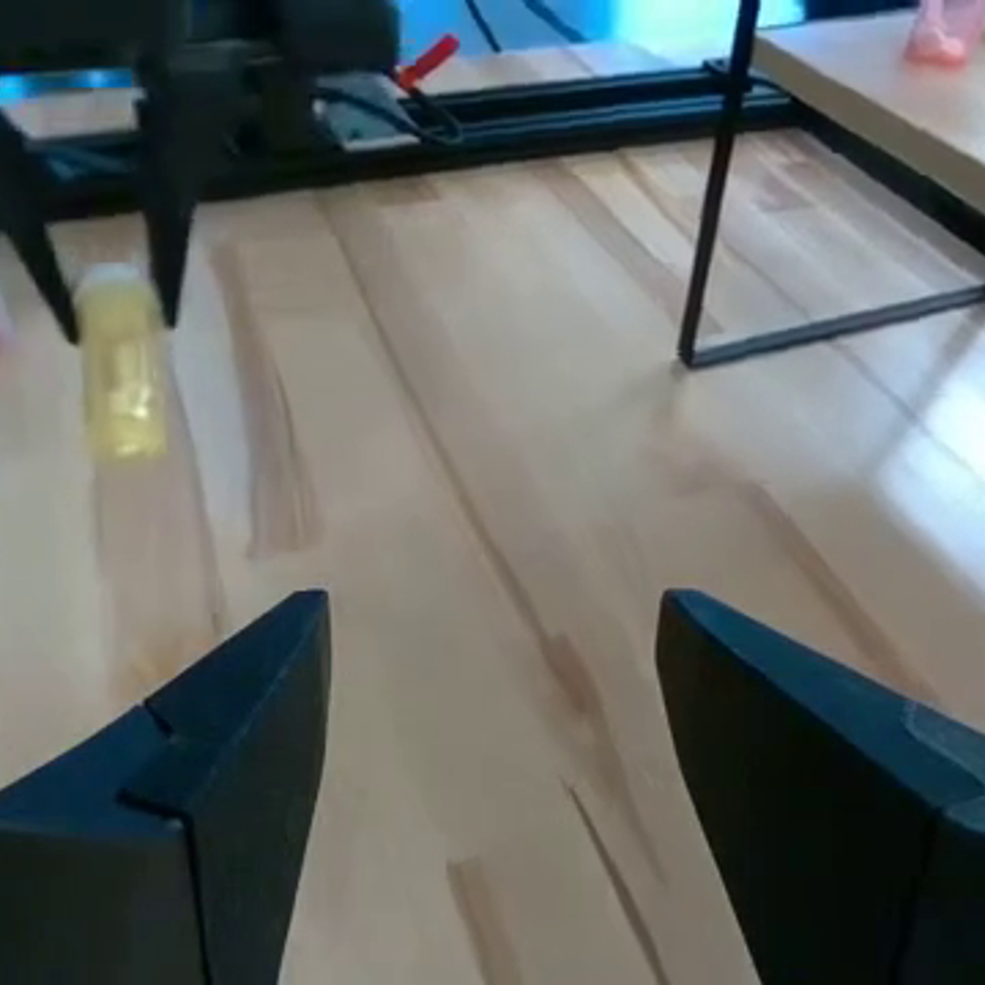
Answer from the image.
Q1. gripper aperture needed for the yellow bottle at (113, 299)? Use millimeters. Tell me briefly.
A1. Approximately 22mm.

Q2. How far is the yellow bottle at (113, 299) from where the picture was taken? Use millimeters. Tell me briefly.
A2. It's about 272mm away.

